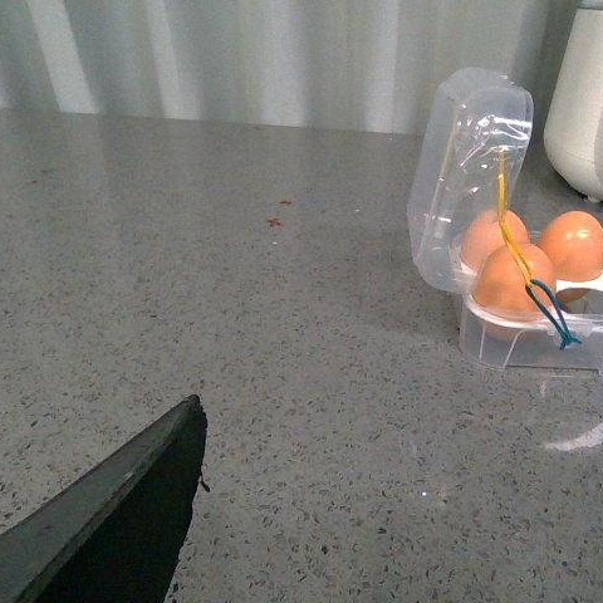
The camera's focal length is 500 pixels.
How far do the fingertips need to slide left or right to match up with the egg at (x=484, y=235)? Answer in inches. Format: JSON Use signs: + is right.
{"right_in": 2.2}
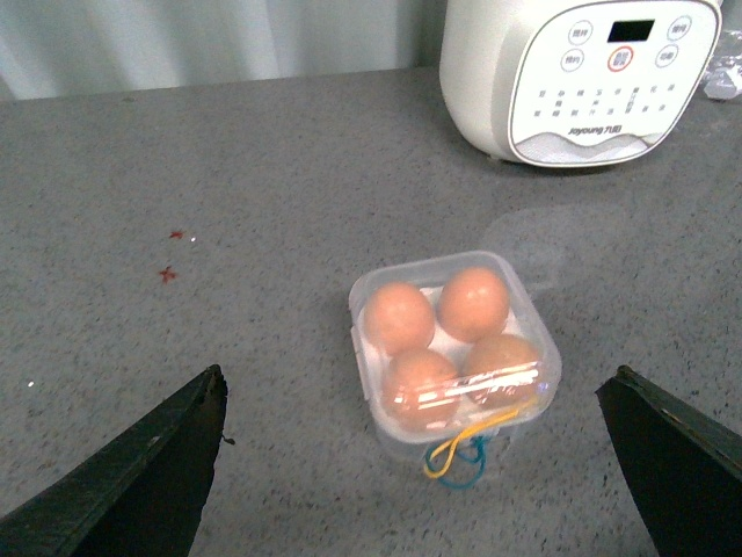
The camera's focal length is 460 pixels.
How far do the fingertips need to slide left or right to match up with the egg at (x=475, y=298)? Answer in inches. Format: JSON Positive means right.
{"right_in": 2.0}
